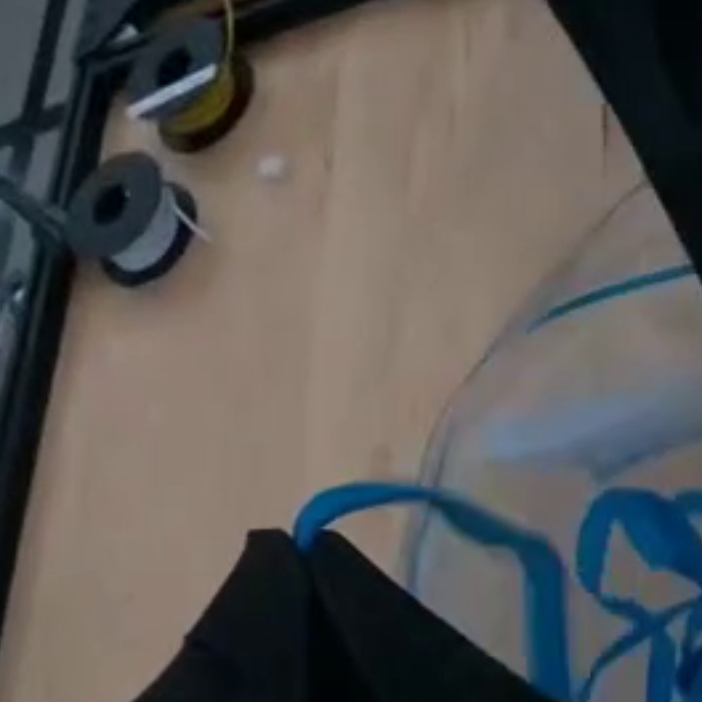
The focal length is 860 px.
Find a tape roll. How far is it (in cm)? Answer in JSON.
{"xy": [131, 235], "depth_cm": 45.9}
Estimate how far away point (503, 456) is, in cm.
33.5
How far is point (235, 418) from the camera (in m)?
0.42
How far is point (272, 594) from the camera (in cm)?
8.5
